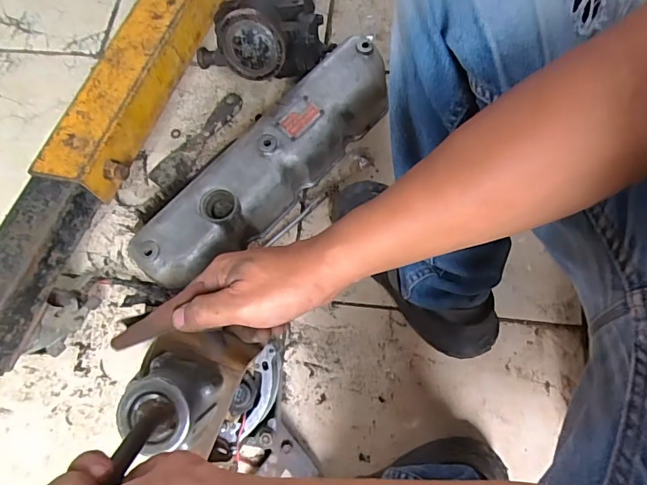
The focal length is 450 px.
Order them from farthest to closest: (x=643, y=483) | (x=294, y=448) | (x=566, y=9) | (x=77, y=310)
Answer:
(x=77, y=310) → (x=294, y=448) → (x=566, y=9) → (x=643, y=483)

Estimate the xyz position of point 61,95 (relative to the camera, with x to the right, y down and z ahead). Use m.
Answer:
(-0.441, -0.246, 0.752)

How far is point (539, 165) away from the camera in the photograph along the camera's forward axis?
26.5cm

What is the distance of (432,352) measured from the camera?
600 millimetres

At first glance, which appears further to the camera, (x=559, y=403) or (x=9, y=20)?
(x=9, y=20)

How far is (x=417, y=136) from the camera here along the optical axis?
445 mm

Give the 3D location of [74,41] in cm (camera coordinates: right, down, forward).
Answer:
(-43.4, -35.0, 78.0)

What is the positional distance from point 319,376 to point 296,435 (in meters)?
0.078

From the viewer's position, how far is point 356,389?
0.589m

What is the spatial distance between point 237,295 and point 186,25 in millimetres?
475

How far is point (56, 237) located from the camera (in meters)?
0.518

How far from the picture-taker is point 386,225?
0.299 m

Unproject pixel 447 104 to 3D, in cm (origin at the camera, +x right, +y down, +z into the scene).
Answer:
(10.1, -11.2, 36.3)

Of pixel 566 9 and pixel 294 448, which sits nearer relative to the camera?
pixel 566 9

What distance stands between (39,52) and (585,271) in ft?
2.906

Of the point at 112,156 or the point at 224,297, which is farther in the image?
the point at 112,156

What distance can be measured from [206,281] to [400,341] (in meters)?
0.353

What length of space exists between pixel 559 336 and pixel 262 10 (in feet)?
1.917

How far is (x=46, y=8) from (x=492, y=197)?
0.887m

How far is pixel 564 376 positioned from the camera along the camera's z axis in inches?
22.68

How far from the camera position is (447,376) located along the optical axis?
590 millimetres

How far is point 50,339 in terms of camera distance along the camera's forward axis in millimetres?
562

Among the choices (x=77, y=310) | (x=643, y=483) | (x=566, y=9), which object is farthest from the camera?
(x=77, y=310)
